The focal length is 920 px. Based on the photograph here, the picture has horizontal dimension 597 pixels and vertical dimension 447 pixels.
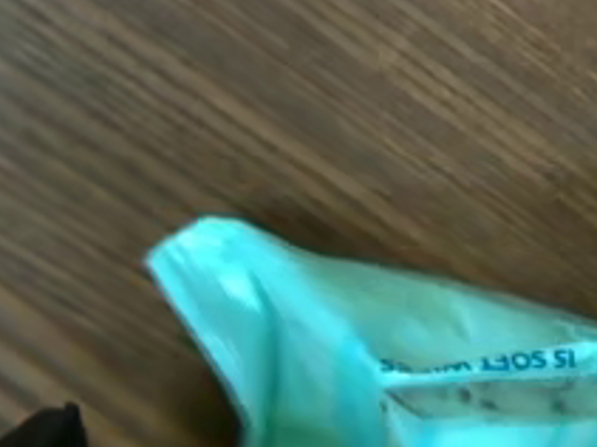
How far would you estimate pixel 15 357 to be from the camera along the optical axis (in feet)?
0.397

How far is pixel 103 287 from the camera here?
123 mm

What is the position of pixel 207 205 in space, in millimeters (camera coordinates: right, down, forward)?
(-12, -3, 125)

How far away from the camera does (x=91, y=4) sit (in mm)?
124

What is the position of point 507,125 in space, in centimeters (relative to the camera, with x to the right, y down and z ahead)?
(3.1, -1.4, 13.2)

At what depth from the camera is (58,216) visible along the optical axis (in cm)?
12.2

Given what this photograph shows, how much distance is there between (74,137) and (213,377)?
0.036 m

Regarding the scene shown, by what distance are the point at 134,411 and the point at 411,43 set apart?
62mm

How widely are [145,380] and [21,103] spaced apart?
39 mm

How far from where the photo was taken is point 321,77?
12.8 centimetres

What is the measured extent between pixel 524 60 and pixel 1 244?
7.7 centimetres

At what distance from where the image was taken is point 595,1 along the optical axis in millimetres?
135

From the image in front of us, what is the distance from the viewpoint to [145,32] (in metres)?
0.124

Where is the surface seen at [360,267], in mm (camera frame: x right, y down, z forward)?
(8, 5, 110)

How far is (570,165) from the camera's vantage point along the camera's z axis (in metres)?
0.133

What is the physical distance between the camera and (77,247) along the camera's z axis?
0.401 ft
